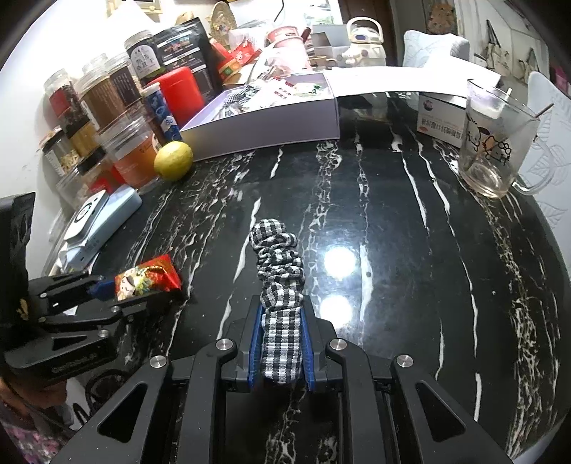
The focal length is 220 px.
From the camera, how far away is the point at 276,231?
0.125 m

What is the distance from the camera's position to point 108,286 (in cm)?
14.2

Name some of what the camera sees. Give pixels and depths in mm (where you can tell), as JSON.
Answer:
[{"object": "red canister", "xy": [181, 93], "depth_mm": 298}, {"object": "yellow lemon", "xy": [173, 160], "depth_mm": 252}, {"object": "black-and-white checked scrunchie", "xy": [280, 285], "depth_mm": 109}, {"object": "shallow lilac box", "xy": [264, 121], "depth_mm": 251}, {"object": "glass mug", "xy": [495, 140]}]

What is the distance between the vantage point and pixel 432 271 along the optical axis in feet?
0.431

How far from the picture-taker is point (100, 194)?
0.816ft

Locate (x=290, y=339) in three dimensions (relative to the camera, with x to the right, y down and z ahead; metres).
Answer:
(0.005, 0.045, 0.095)

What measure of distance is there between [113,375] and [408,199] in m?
0.317

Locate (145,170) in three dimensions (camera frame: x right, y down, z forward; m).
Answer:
(-0.203, -0.109, 0.271)

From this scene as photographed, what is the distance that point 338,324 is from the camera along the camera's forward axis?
128 mm

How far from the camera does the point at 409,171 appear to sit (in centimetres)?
19.7

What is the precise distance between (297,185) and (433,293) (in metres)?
0.160

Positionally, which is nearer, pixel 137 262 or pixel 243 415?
pixel 243 415

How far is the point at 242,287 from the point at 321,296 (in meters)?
0.059

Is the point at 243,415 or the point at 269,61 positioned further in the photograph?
the point at 269,61

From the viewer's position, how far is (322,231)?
17.5 centimetres

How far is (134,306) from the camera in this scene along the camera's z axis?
0.129 metres

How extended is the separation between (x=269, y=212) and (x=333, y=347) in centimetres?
14.6

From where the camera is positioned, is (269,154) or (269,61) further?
(269,61)
